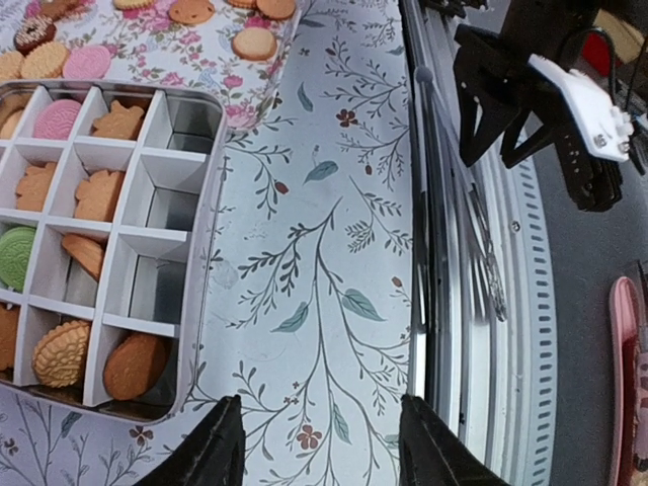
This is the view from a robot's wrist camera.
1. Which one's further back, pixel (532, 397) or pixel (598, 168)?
The farther one is pixel (532, 397).
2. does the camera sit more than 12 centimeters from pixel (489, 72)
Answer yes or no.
yes
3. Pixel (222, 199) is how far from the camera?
I'd estimate 22.3 centimeters.
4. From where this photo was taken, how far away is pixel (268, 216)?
Looks like 22.8 centimeters.
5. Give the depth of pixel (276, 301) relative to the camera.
About 21.3 centimeters from the camera.
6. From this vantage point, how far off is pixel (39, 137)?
Looks like 16.2 centimeters.
